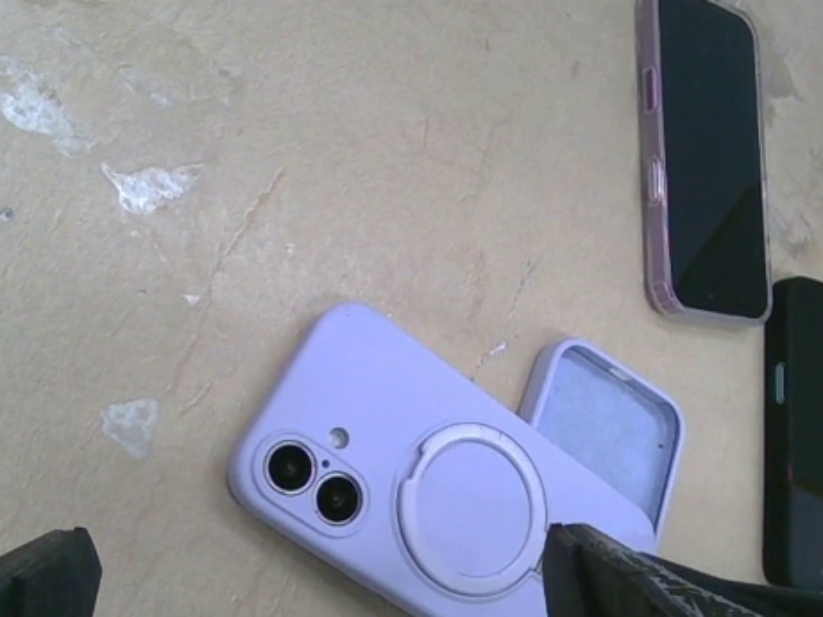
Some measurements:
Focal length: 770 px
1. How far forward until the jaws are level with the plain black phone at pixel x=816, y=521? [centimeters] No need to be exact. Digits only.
13
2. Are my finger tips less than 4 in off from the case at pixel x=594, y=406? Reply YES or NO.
NO.
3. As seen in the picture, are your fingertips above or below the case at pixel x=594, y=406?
Below.
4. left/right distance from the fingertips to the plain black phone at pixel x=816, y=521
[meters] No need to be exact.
right by 0.22
